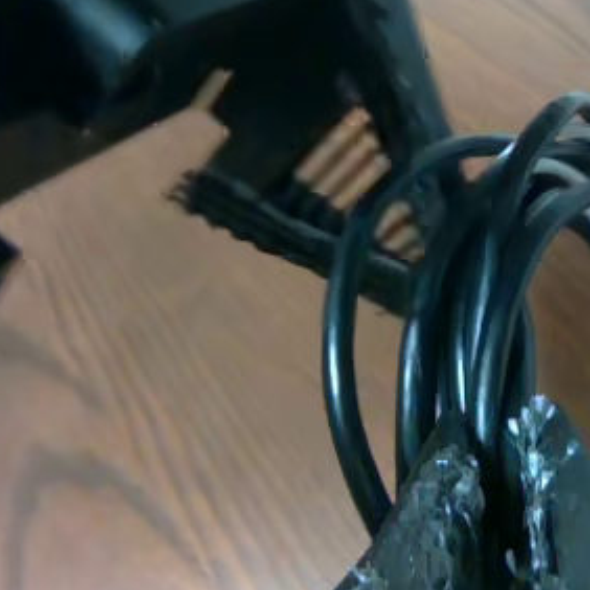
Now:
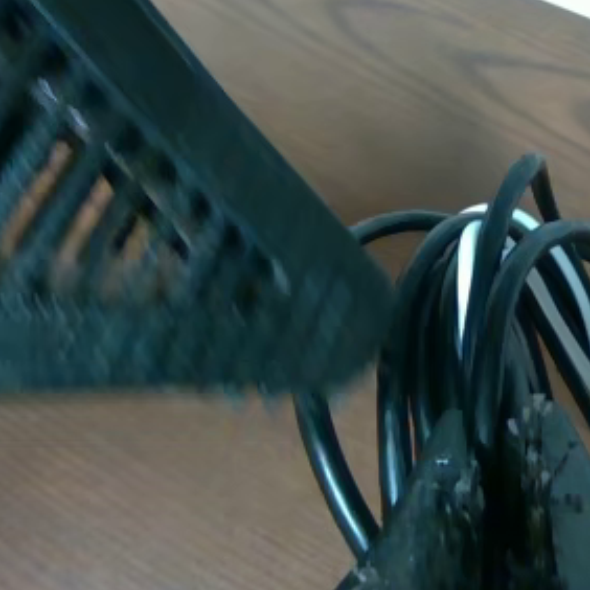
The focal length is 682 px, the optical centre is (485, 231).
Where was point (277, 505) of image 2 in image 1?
hidden
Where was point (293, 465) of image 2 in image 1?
hidden
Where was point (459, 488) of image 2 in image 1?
on the gripper
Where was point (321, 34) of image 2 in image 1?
out of view
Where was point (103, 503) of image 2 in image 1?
hidden
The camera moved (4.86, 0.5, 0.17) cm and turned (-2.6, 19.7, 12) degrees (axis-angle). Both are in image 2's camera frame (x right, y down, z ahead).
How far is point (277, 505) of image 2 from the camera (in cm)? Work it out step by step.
Same point in image 1: hidden, so can't triangulate
Depth by eye ~ 29.2 cm
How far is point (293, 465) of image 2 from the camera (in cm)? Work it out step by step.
Same point in image 1: hidden, so can't triangulate
Depth by eye ~ 30.3 cm
